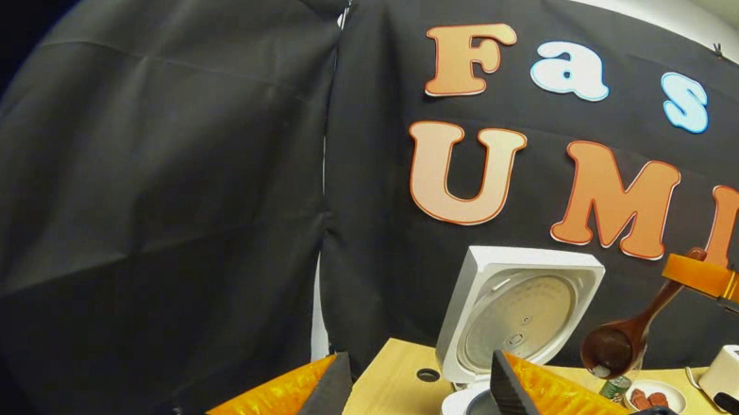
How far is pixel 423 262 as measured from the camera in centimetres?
85.6

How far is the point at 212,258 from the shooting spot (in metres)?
0.587

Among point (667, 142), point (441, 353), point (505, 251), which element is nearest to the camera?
point (505, 251)

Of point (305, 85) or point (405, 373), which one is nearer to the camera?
point (405, 373)

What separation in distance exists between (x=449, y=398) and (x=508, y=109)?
2.529 ft

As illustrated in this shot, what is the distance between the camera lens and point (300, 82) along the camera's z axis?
2.588 feet

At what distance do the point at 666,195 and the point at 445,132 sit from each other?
26.30 inches

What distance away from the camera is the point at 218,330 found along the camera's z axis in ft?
1.912

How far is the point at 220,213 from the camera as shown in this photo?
1.986ft

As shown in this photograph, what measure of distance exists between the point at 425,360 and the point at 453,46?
1020 mm

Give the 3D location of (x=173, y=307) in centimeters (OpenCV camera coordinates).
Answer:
(-40.6, 20.7, 48.4)

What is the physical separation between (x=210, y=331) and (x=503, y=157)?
2.838 feet

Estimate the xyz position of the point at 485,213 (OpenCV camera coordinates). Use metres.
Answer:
(0.304, 0.015, 0.752)

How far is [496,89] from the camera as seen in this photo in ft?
2.398

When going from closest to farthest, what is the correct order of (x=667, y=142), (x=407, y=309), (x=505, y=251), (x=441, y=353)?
(x=505, y=251)
(x=441, y=353)
(x=667, y=142)
(x=407, y=309)

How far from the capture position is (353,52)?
0.906 meters

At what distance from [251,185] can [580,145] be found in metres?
0.829

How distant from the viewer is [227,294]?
0.620 metres

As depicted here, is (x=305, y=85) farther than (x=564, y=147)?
Yes

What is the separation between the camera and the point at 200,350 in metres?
0.527

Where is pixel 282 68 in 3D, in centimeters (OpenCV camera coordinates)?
(-24.8, -42.8, 71.7)

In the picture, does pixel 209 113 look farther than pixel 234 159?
No

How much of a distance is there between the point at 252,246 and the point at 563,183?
79.9 centimetres
